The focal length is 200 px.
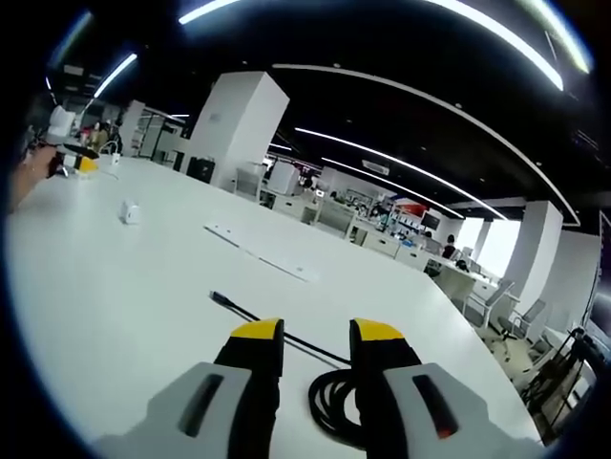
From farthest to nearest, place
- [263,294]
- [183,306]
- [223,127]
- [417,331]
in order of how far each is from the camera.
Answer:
[223,127] → [417,331] → [263,294] → [183,306]

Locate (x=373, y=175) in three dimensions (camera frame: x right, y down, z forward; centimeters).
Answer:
(138.8, -141.0, 466.8)

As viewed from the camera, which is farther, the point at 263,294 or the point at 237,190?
the point at 237,190

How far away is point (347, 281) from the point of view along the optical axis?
0.463 metres

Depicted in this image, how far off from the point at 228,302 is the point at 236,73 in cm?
393.5

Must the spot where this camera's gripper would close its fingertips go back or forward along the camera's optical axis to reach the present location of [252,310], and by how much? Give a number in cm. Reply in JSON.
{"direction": "forward", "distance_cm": 11.0}

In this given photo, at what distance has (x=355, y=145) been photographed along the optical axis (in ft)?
14.906

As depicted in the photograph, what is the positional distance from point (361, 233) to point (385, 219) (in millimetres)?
2414

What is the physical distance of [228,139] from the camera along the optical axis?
2614 millimetres

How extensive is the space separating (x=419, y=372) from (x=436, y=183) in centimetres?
540.4

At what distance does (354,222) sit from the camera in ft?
7.525

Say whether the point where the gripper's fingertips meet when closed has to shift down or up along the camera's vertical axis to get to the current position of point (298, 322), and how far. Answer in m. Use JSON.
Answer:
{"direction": "down", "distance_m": 0.064}

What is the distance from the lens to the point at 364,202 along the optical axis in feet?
15.446

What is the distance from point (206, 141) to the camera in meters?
2.713

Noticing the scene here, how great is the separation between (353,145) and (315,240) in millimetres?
4543

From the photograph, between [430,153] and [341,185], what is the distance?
2.251 metres

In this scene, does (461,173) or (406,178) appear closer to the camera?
(461,173)

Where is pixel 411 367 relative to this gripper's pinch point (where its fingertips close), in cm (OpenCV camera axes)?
(2.6, -0.3, -6.8)

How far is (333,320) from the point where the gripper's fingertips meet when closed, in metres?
0.174

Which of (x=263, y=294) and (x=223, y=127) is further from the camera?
(x=223, y=127)

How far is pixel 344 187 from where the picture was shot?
478.2 cm

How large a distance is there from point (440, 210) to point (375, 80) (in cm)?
374.2

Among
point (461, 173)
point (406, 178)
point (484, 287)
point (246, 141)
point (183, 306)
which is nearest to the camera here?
point (183, 306)

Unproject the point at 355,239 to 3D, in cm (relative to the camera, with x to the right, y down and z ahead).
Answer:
(47.6, 8.0, 246.4)

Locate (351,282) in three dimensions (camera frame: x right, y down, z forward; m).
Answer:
(0.083, 0.118, 0.467)

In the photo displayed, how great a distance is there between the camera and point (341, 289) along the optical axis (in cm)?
41.0

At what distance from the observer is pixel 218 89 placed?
261.9 cm
